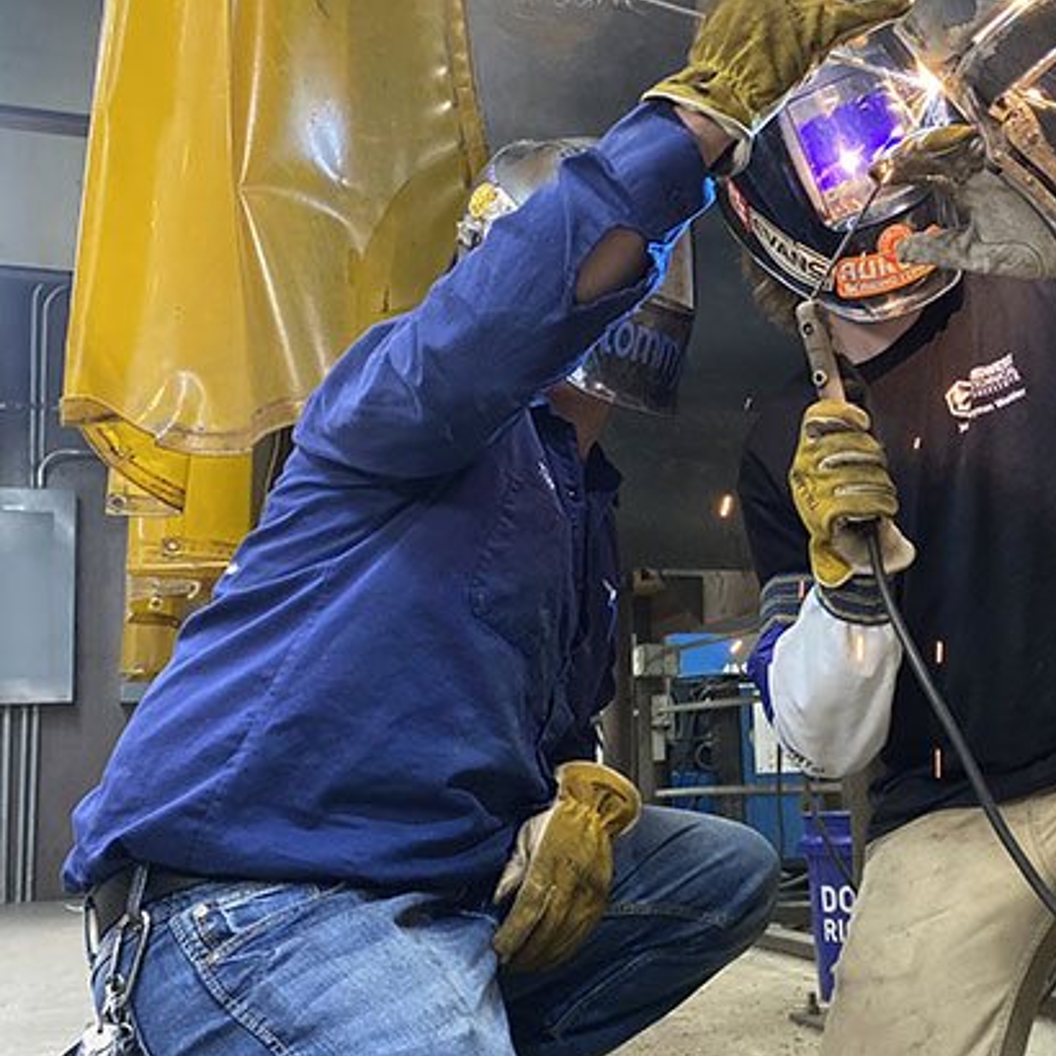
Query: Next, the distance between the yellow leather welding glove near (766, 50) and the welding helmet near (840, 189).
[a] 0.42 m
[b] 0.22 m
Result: [a]
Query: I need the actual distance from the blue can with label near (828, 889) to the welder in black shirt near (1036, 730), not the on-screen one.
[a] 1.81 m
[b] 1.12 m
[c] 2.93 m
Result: [b]
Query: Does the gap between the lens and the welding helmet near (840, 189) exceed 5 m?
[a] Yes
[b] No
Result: [b]
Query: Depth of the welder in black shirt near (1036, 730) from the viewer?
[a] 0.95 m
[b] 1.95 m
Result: [b]
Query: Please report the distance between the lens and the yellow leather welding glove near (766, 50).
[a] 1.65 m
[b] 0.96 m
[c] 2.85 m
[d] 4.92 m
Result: [a]
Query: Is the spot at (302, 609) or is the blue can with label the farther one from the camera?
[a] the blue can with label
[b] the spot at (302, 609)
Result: [a]
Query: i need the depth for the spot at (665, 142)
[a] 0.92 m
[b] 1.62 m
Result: [b]
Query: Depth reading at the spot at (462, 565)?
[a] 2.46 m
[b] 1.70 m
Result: [b]
